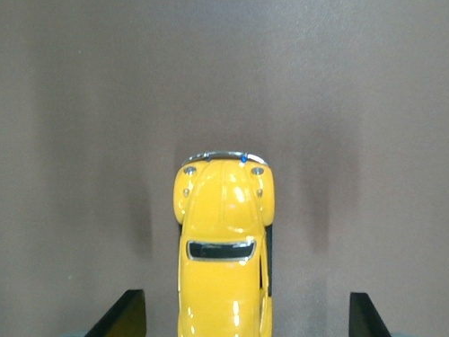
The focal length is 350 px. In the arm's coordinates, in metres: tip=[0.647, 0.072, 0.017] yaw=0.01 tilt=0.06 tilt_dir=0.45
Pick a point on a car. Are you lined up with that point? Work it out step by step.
Car: at (224, 266)
Where the gripper would land: (250, 299)
Offset right in the image ~ -0.010 m
Offset up in the image ~ 0.022 m
Image right, in the arm's axes = (cos(yaw), sin(yaw)) = (cos(0.01), sin(0.01)) = (1.000, 0.010)
Image up, in the arm's axes = (-sin(yaw), cos(yaw)) = (-0.010, 1.000)
Move = offset right * image right + offset up * image up = -0.010 * (1.000, 0.010) + 0.022 * (-0.010, 1.000) = (-0.010, 0.022) m
Goal = tip + move = (0.647, 0.072) + (-0.010, 0.022) = (0.637, 0.094) m
Length of the move = sqrt((-0.010)**2 + 0.022**2) = 0.024 m
Lined up (within 0.02 m)? 0.024 >= 0.02, so no
